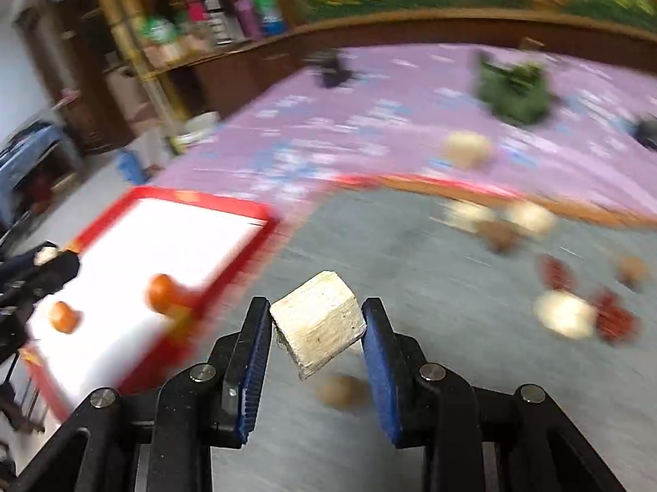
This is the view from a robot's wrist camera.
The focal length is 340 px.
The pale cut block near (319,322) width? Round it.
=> 3 centimeters
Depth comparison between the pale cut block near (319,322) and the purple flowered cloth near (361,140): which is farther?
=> the purple flowered cloth
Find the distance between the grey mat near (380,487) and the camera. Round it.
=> 14 centimeters
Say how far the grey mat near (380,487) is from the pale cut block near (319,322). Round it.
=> 12 centimeters
